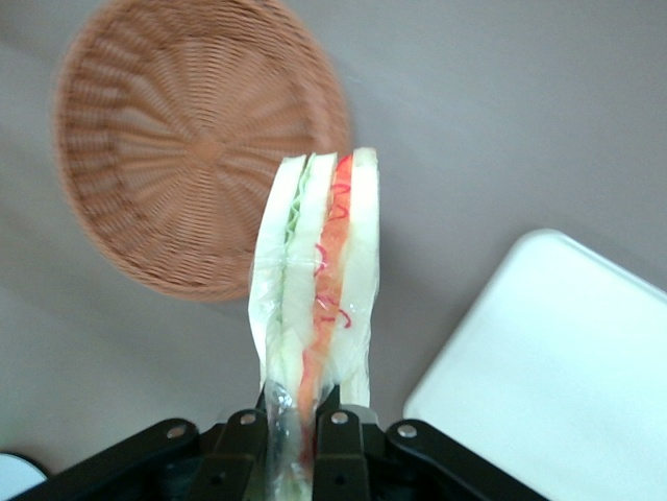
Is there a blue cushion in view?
no

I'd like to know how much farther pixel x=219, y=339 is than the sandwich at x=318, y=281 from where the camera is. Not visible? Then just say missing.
0.314 metres behind.

